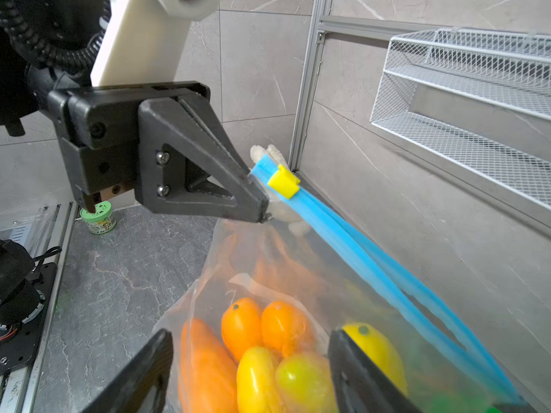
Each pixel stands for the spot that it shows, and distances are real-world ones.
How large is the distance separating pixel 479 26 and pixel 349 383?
53.0 centimetres

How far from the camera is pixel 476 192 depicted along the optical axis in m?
0.441

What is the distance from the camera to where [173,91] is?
0.443 feet

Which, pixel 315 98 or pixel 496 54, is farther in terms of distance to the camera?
pixel 315 98

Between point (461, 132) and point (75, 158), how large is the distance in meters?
0.525

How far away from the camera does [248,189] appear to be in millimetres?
115

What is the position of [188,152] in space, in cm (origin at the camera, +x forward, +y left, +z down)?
(11.6, 4.6, -2.6)

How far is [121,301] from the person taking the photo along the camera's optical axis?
427mm

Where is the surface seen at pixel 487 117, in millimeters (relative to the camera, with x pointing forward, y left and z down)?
(402, -334, -133)

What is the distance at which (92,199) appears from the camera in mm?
123

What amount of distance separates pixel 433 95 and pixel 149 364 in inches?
22.32

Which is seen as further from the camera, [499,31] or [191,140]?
[499,31]

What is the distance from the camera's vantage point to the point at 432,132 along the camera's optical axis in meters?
0.421

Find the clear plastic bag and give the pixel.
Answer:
(191, 298)

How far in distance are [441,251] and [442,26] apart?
38.8 centimetres

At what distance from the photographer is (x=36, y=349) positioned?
34.7 cm

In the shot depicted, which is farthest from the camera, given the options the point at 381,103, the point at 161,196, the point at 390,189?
the point at 390,189

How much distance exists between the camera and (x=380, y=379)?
69 millimetres
